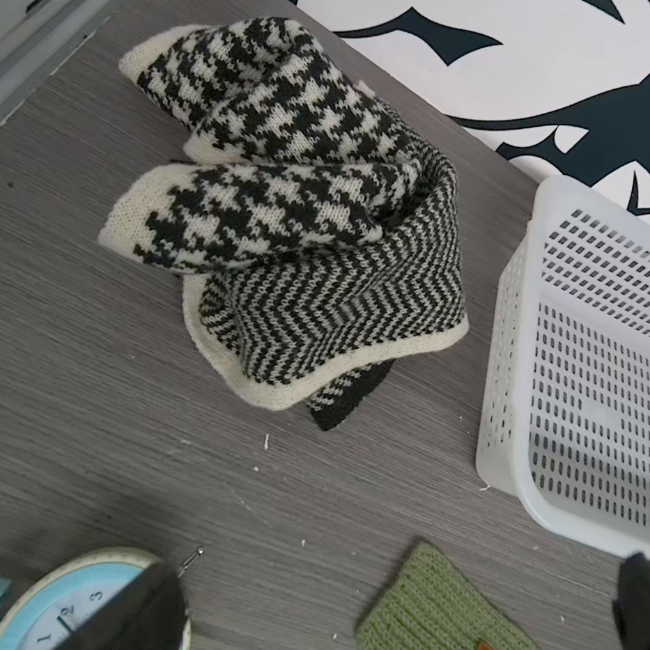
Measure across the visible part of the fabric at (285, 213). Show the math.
Actual size ≈ 29.2 cm
Edges: (136, 47), (412, 354)
Apparent size = √((412 − 136)² + (354 − 47)²) = 413 px
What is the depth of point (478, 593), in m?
0.354
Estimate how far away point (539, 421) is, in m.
0.429
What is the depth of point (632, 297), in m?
0.475
